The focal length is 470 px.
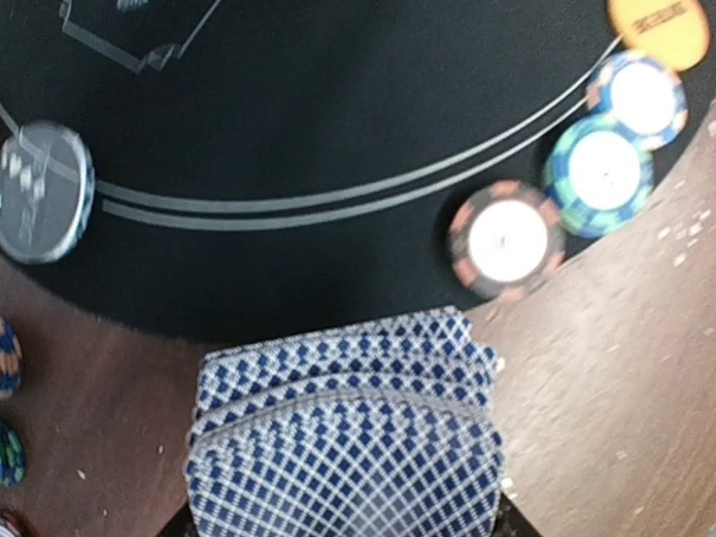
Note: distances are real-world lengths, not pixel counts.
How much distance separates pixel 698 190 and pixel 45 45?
303 mm

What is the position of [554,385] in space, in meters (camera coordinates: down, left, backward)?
(0.045, -0.076, -0.166)

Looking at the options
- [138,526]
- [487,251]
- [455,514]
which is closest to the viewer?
[455,514]

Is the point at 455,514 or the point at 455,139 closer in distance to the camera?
the point at 455,514

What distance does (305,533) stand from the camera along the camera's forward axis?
0.079 meters

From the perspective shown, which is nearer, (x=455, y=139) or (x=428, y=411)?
(x=428, y=411)

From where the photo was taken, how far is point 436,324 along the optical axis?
0.096m

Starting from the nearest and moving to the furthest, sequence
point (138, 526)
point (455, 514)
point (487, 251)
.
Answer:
point (455, 514)
point (487, 251)
point (138, 526)

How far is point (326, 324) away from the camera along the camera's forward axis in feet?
0.555

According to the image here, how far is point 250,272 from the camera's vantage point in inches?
6.69

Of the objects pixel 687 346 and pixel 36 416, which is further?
pixel 36 416

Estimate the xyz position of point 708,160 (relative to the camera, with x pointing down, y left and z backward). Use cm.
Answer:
(-4.6, -15.0, -15.8)

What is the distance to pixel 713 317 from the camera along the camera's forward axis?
160mm

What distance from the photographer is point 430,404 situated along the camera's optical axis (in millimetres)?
80

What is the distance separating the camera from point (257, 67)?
0.548 ft

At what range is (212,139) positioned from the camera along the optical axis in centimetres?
16.9

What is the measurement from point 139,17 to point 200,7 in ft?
0.098

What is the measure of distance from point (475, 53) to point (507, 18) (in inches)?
0.85

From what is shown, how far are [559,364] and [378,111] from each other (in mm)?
117

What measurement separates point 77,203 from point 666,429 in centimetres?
26.7

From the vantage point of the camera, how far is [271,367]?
86 mm

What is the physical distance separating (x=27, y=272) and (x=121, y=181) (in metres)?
0.067

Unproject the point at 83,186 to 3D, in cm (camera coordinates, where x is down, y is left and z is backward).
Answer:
(-3.4, 11.3, -16.8)
